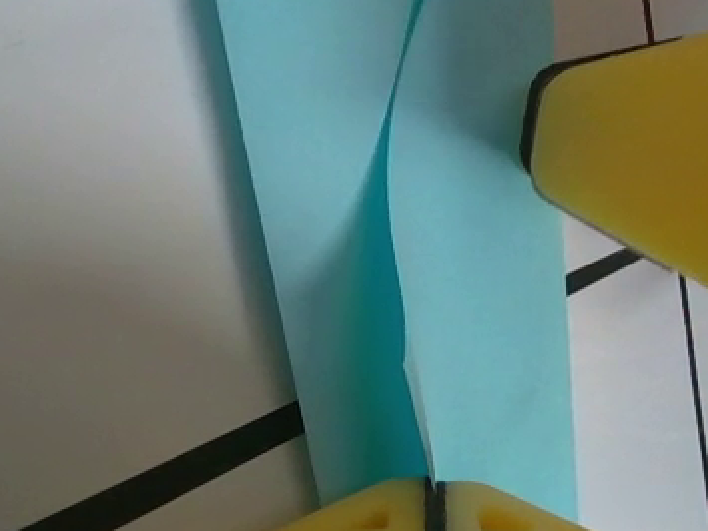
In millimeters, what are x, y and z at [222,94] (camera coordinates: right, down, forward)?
(-14, -19, 88)

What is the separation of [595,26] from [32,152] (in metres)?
0.12

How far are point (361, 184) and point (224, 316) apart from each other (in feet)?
0.08

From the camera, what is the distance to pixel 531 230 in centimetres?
12.4

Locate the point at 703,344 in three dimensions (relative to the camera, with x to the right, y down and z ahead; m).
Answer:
(0.088, 0.020, 0.192)

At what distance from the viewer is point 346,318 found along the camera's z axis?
0.322 ft

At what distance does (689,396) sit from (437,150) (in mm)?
112

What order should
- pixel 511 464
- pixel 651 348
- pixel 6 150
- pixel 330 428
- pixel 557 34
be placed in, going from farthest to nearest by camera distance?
pixel 651 348 → pixel 557 34 → pixel 511 464 → pixel 330 428 → pixel 6 150

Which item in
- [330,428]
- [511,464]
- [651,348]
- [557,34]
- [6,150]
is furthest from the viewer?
[651,348]

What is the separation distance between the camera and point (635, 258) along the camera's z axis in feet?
0.54

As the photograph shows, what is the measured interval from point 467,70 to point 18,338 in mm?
72

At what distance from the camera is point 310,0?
0.311ft

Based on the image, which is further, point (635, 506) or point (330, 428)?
point (635, 506)

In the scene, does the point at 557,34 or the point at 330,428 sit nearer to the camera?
the point at 330,428

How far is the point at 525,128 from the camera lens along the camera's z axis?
4.42 inches

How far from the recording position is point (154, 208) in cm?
8.1

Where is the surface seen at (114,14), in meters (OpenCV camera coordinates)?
(-0.023, -0.025, 0.079)

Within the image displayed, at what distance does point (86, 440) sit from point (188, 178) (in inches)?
1.09

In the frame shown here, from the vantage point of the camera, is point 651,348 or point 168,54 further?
point 651,348

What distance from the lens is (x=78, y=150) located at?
0.248ft

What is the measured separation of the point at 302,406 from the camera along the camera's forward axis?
94 millimetres

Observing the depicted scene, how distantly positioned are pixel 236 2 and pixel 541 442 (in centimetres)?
8.1

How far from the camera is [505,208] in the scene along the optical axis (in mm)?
119
